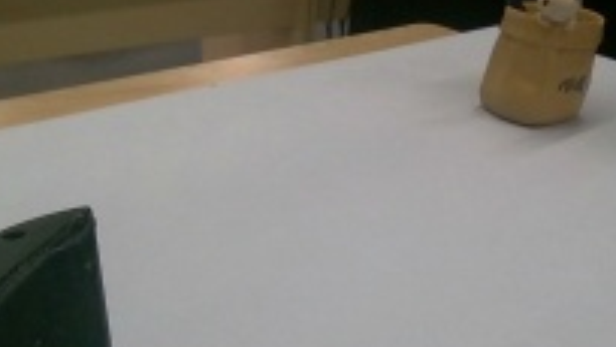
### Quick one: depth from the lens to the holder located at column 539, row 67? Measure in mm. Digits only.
464

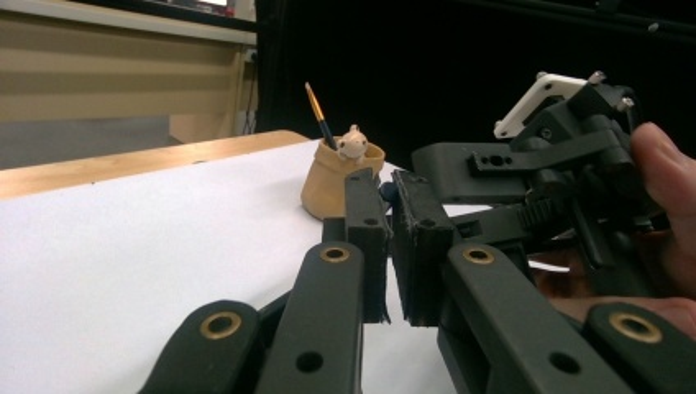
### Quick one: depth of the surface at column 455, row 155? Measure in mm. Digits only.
163

